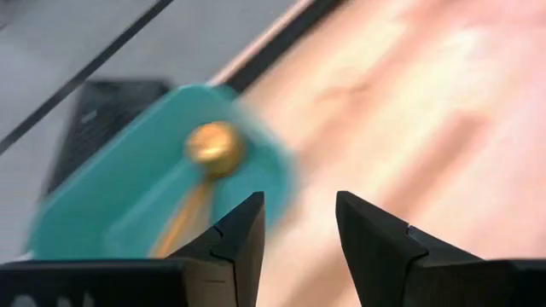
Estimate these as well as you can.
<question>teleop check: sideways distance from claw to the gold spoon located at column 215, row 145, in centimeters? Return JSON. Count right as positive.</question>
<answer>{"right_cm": -7.1}</answer>
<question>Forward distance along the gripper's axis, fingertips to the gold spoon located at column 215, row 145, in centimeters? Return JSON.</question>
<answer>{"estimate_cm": 16.8}</answer>
